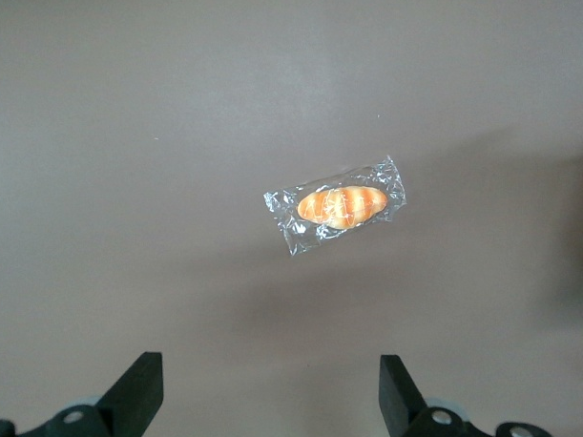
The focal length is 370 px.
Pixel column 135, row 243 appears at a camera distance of 59 cm.
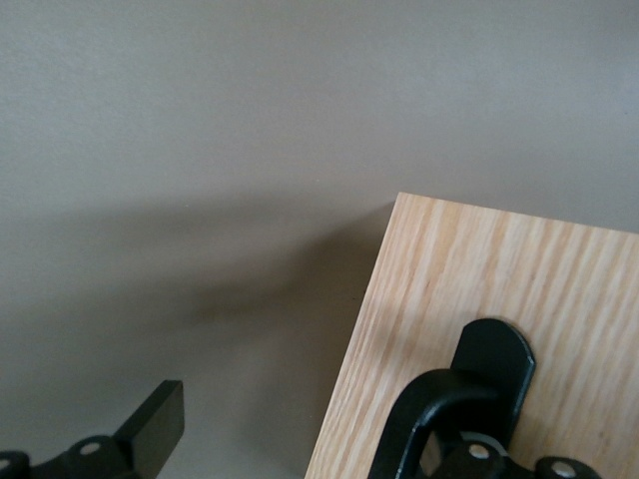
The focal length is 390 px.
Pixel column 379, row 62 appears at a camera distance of 38 cm.
